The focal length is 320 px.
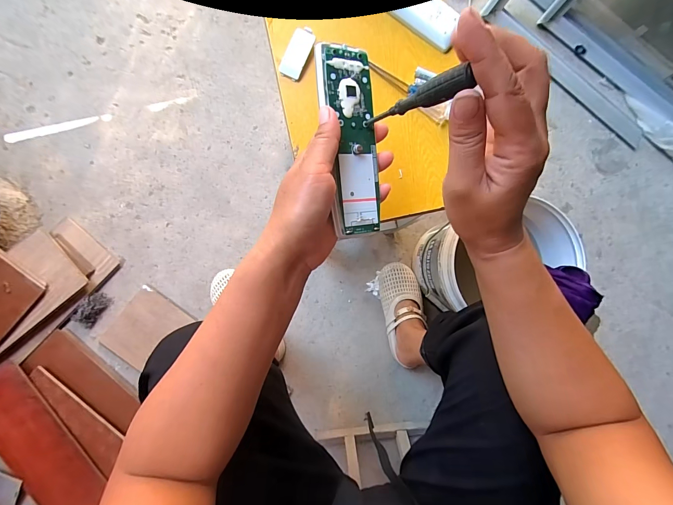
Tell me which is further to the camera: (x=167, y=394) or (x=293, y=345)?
(x=293, y=345)

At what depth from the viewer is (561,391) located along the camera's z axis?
0.863 feet

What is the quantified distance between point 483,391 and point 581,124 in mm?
892

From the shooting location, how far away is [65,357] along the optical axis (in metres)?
0.73

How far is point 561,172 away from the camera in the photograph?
2.819 ft

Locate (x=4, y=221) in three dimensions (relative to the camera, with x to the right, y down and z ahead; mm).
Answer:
(-764, -71, 725)

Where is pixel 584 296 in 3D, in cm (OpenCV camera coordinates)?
(43.8, 7.8, 55.9)

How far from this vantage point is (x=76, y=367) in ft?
2.42

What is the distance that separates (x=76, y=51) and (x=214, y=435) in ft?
3.32

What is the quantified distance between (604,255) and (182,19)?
50.78 inches

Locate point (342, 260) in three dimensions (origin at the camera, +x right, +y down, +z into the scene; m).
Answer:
(0.015, 0.019, 0.812)

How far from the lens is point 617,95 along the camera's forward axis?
0.88 metres

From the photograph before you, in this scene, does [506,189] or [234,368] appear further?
[234,368]

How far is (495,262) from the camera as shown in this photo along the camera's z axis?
0.24 metres

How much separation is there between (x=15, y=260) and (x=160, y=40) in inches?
24.84

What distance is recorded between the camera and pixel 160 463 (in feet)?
0.76

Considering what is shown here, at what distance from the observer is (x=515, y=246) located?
239 millimetres

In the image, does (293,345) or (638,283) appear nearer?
(293,345)

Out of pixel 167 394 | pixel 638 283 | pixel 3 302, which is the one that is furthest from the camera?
pixel 638 283

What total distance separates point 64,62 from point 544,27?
4.135ft

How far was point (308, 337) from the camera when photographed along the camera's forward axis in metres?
0.80

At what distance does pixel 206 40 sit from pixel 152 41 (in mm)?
134

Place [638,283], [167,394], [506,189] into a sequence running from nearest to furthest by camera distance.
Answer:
[506,189] → [167,394] → [638,283]
